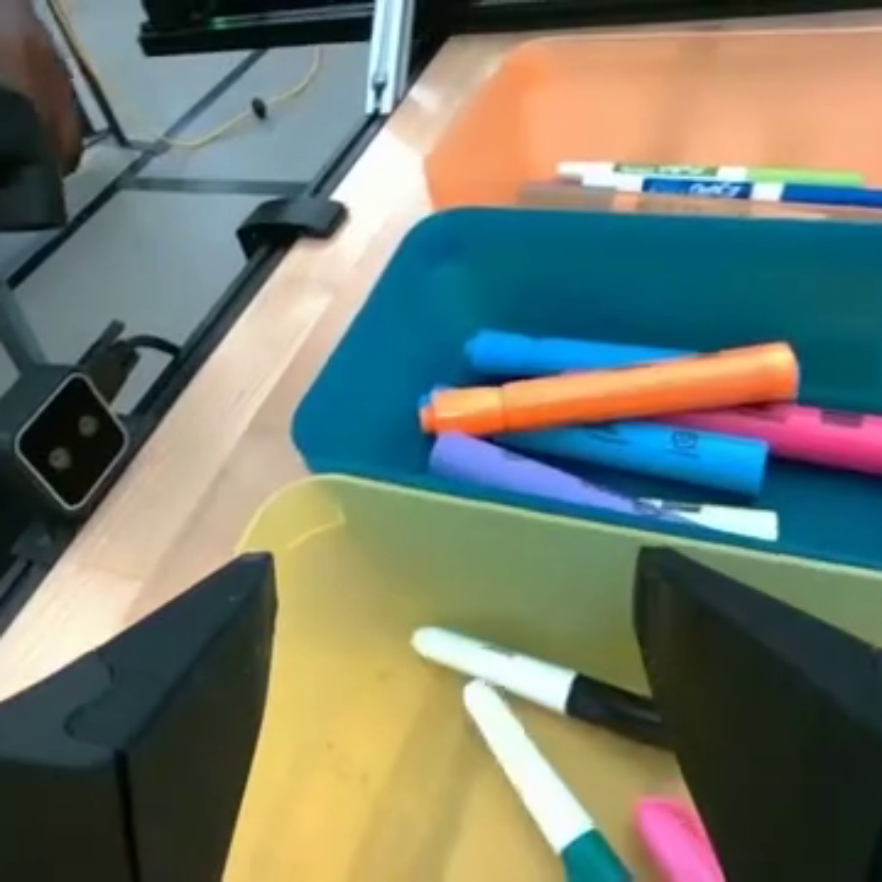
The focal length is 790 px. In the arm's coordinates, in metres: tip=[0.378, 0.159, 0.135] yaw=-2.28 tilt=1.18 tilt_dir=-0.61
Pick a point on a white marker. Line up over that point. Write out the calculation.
White marker: pixel (572, 834)
Spot straight below the gripper: below the image
Offset right in the image ≈ 0.008 m
Offset up in the image ≈ 0.009 m
Image right, in the arm's axes = (cos(yaw), sin(yaw)) = (cos(-2.28), sin(-2.28)) = (-0.651, -0.759)
Image up, in the arm's axes = (-sin(yaw), cos(yaw)) = (0.759, -0.651)
Move = offset right × image right + offset up × image up = 0.008 × (-0.651, -0.759) + 0.009 × (0.759, -0.651) = (0.002, -0.012) m
Target = tip + move = (0.378, 0.159) + (0.002, -0.012) = (0.380, 0.147) m
Distance to move = √(0.002² + (-0.012)²) = 0.012 m
Lined up already (within 0.02 m)? 0.012 < 0.02, so yes
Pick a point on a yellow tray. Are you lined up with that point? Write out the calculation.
Yellow tray: pixel (380, 804)
Spot straight below the gripper: below the image
Offset right in the image ≈ -0.043 m
Offset up in the image ≈ 0.024 m
Image right, in the arm's axes = (cos(yaw), sin(yaw)) = (cos(-2.28), sin(-2.28)) = (-0.651, -0.759)
Image up, in the arm's axes = (-sin(yaw), cos(yaw)) = (0.759, -0.651)
Move = offset right × image right + offset up × image up = -0.043 × (-0.651, -0.759) + 0.024 × (0.759, -0.651) = (0.046, 0.017) m
Target = tip + move = (0.378, 0.159) + (0.046, 0.017) = (0.424, 0.176) m
Distance to move = √(0.046² + 0.017²) = 0.049 m
Lined up (within 0.02 m)? 0.049 ≥ 0.02, so no
